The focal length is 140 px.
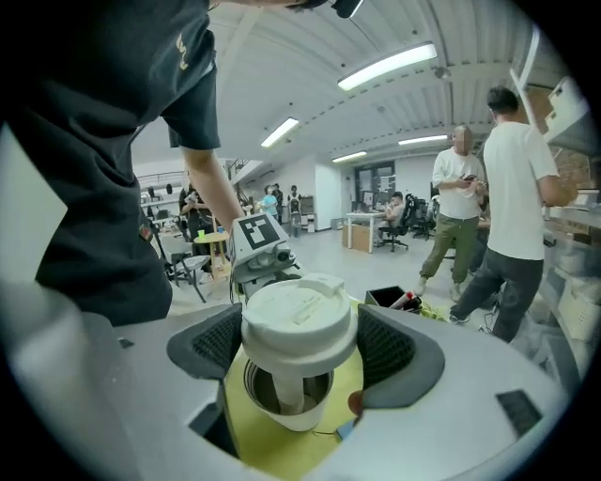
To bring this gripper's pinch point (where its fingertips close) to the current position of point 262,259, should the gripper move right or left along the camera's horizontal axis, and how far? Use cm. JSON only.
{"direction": "left", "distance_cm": 4.9}

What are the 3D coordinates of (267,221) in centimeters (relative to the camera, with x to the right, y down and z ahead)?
(-5.5, -2.7, 23.1)

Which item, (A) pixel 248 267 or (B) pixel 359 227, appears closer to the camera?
(A) pixel 248 267

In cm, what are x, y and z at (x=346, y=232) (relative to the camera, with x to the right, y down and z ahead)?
(105.7, -11.8, 318.2)

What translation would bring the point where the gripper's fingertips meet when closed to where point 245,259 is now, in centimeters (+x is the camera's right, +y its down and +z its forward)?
(-6.8, -2.3, 8.1)

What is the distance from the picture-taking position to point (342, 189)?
5.275m

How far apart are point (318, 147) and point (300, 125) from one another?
4.640 ft

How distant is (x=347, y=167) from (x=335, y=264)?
453.7 cm

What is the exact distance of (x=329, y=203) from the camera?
16.622 ft

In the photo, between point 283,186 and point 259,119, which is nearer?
point 259,119

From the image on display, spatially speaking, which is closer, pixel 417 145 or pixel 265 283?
pixel 265 283

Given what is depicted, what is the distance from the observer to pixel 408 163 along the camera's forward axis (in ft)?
12.933

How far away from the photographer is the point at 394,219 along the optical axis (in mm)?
2562

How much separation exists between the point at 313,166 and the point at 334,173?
3.292ft

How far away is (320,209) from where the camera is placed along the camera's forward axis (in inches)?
193.50

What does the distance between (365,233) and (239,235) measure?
2.908m

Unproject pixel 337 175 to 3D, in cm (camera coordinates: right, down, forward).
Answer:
(143.4, -239.3, 509.5)

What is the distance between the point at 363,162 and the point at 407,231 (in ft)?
11.704

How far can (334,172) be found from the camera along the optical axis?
5011 millimetres

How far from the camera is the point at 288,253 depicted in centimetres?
22.2

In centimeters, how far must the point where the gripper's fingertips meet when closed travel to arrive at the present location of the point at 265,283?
11.1

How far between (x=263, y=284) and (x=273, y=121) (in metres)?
3.530

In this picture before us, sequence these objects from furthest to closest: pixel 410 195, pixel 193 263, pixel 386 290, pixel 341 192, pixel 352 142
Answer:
pixel 341 192
pixel 352 142
pixel 410 195
pixel 193 263
pixel 386 290

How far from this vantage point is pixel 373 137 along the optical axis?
3310 millimetres

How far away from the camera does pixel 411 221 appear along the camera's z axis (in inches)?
93.73

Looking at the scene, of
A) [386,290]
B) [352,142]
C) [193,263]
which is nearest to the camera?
[386,290]

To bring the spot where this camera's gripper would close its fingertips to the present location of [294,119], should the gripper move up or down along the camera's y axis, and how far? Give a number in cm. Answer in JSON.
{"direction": "up", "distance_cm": 215.2}
